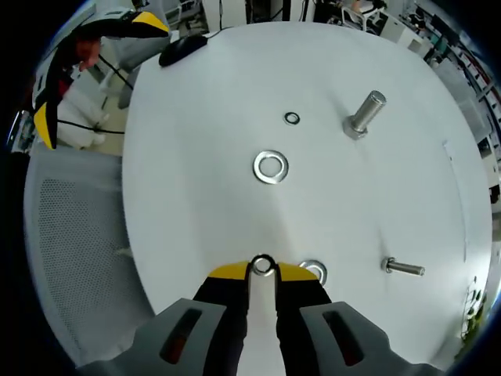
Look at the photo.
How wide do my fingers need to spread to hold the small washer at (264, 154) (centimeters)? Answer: About 3.4 centimeters.
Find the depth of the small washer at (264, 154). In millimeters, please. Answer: It's roughly 164 millimeters from the lens.
